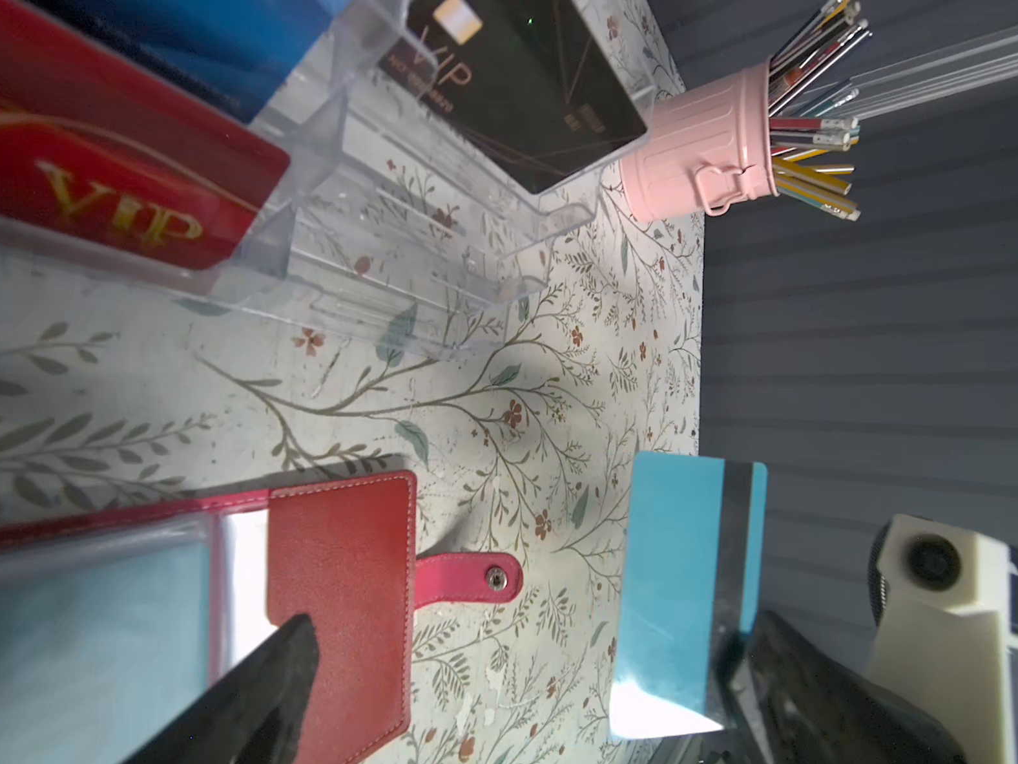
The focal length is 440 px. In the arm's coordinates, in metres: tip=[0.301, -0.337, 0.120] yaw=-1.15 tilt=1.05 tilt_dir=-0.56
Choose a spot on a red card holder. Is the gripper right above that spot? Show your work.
Red card holder: pixel (346, 569)
Where the gripper would land: (292, 556)
Offset right in the picture ≈ 0.020 m
Offset up in the picture ≈ -0.010 m
Picture right, in the arm's axes = (cos(yaw), sin(yaw)) = (cos(-1.15), sin(-1.15)) = (0.408, -0.913)
Picture up, in the arm's axes = (-sin(yaw), cos(yaw)) = (0.913, 0.408)
Move = offset right × picture right + offset up × picture up = 0.020 × (0.408, -0.913) + (-0.010) × (0.913, 0.408) = (-0.001, -0.022) m
Goal = tip + move = (0.301, -0.337) + (-0.001, -0.022) = (0.300, -0.359) m
Length of the move = √((-0.001)² + (-0.022)²) = 0.022 m
Lined up (within 0.02 m)? 0.022 ≥ 0.02, so no
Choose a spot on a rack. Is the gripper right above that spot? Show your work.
Rack: pixel (398, 240)
Where the gripper would land: (292, 556)
Offset right in the picture ≈ 0.044 m
Offset up in the picture ≈ 0.115 m
Picture right, in the arm's axes = (cos(yaw), sin(yaw)) = (cos(-1.15), sin(-1.15)) = (0.408, -0.913)
Picture up, in the arm's axes = (-sin(yaw), cos(yaw)) = (0.913, 0.408)
Move = offset right × picture right + offset up × picture up = 0.044 × (0.408, -0.913) + 0.115 × (0.913, 0.408) = (0.123, 0.007) m
Goal = tip + move = (0.301, -0.337) + (0.123, 0.007) = (0.424, -0.330) m
Length of the move = √(0.123² + 0.007²) = 0.123 m
Lined up (within 0.02 m)? 0.123 ≥ 0.02, so no
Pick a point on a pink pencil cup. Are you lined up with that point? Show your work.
Pink pencil cup: pixel (704, 159)
Where the gripper would land: (292, 556)
Offset right in the picture ≈ 0.274 m
Offset up in the picture ≈ 0.228 m
Picture right, in the arm's axes = (cos(yaw), sin(yaw)) = (cos(-1.15), sin(-1.15)) = (0.408, -0.913)
Picture up, in the arm's axes = (-sin(yaw), cos(yaw)) = (0.913, 0.408)
Move = offset right × picture right + offset up × picture up = 0.274 × (0.408, -0.913) + 0.228 × (0.913, 0.408) = (0.320, -0.157) m
Goal = tip + move = (0.301, -0.337) + (0.320, -0.157) = (0.621, -0.494) m
Length of the move = √(0.320² + (-0.157)²) = 0.356 m
Lined up (within 0.02 m)? 0.356 ≥ 0.02, so no
